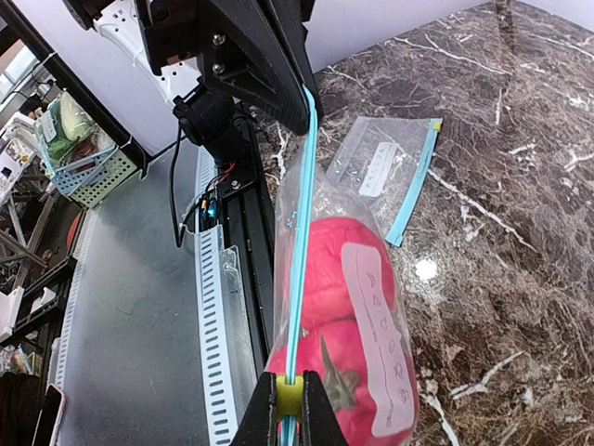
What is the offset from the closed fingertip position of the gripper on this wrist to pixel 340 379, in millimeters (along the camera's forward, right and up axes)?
(24, 21, -11)

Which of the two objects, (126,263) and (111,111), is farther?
(111,111)

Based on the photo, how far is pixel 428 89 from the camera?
16.96 inches

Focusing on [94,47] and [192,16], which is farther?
[94,47]

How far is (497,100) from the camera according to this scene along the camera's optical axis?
1.166 feet

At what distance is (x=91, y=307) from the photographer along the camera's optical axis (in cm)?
49.7

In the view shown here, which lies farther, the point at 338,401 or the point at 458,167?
the point at 458,167

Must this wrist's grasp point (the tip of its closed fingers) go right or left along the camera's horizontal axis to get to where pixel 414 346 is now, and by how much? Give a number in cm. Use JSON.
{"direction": "right", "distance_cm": 10.9}

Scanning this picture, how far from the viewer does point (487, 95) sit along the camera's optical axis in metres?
0.370

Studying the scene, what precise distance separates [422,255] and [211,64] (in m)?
0.252

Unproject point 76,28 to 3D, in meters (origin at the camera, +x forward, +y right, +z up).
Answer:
(0.461, -0.430, 0.396)

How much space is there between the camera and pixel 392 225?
328mm

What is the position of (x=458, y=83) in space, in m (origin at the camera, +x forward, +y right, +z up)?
(0.410, 0.263, 0.217)

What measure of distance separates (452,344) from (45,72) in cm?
105.0

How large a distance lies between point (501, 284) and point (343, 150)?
0.265 meters

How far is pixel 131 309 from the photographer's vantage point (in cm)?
44.0

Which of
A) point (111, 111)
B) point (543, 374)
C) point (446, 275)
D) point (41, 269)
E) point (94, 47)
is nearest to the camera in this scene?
point (543, 374)

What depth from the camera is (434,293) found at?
0.267 metres

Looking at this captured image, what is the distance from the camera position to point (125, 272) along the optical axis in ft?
1.648

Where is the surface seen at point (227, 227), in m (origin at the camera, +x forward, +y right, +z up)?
(0.451, -0.087, -0.005)

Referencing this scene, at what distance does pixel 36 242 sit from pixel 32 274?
42.2 cm

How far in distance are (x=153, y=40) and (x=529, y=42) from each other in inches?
23.95

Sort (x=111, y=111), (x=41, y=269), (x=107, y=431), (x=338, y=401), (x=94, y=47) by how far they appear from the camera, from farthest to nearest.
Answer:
(x=41, y=269) → (x=111, y=111) → (x=94, y=47) → (x=107, y=431) → (x=338, y=401)

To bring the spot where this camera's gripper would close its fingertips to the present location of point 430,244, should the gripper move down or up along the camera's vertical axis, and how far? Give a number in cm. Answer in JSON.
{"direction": "up", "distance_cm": 3.1}

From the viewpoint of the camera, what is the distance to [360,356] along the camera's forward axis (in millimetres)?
123

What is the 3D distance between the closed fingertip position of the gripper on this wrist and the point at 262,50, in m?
0.131

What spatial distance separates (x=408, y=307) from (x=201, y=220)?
0.336 m
